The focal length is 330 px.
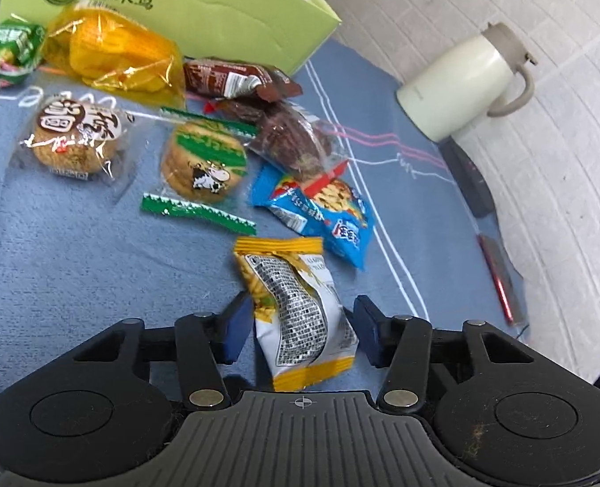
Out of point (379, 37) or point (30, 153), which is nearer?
point (30, 153)

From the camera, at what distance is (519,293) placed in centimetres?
47.9

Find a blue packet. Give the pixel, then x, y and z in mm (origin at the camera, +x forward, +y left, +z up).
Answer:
[323,212], at (212, -15, 20)

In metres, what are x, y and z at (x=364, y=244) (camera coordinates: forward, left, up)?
(0.240, -0.048, -0.001)

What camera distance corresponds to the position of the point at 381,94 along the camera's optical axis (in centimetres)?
50.7

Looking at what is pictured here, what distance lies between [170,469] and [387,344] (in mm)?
79

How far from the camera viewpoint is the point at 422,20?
645mm

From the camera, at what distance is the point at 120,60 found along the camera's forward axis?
0.513 feet

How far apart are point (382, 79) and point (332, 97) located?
0.893 ft

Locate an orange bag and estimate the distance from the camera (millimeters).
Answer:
(114,53), 151 millimeters

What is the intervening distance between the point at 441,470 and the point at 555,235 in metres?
0.60

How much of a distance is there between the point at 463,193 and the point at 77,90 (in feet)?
1.88

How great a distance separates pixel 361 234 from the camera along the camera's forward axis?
0.776 ft

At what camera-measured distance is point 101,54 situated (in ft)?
0.48

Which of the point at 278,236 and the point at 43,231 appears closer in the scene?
the point at 43,231

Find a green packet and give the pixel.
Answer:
(4, 51)

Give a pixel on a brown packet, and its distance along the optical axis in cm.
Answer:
(229,78), 19.5 cm

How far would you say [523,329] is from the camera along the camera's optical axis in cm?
45.4

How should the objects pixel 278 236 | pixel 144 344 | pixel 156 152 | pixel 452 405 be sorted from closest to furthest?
pixel 452 405, pixel 144 344, pixel 156 152, pixel 278 236

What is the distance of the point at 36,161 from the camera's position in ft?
0.40

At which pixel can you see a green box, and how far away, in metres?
(194, 5), 0.190 metres

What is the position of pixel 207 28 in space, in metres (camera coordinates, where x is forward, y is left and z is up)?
(0.213, 0.074, 0.169)

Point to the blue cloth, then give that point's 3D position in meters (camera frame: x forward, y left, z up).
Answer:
(78, 257), at (0.125, 0.100, -0.008)
